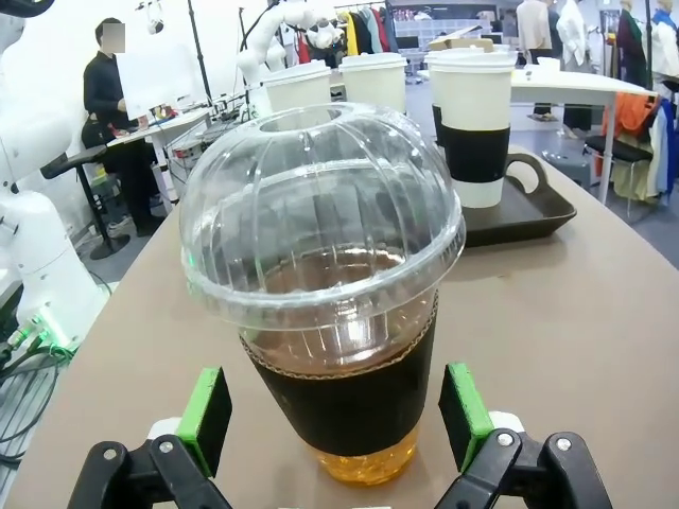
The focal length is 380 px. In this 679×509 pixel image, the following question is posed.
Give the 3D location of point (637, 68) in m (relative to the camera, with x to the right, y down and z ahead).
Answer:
(3.139, -2.093, 2.791)

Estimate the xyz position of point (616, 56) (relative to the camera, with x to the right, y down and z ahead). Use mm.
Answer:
(3249, -2462, 3186)

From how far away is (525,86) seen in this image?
1.334 meters

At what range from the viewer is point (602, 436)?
172mm

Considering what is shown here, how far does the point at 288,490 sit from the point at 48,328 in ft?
1.776

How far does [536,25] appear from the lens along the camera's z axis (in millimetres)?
3538

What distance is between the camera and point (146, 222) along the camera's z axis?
2756mm

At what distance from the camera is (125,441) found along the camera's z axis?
21.9 cm

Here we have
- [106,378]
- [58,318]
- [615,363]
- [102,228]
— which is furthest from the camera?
[102,228]

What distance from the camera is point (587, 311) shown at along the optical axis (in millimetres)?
259

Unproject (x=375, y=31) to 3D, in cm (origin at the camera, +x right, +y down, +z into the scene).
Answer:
(34.1, -235.0, 335.0)

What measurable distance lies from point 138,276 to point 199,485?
1.299 feet

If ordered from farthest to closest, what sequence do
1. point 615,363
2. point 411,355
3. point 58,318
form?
point 58,318, point 615,363, point 411,355

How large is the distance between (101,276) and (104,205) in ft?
3.092

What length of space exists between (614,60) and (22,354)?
5.359 meters

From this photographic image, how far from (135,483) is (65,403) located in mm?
253

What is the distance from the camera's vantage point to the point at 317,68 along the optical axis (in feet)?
1.453

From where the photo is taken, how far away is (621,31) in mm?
2789

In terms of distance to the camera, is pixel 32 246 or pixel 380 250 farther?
pixel 32 246

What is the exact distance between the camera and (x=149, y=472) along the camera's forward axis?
8.2cm

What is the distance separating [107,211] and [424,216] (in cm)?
352.5

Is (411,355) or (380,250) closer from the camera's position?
(380,250)

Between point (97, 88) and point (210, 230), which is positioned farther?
point (97, 88)
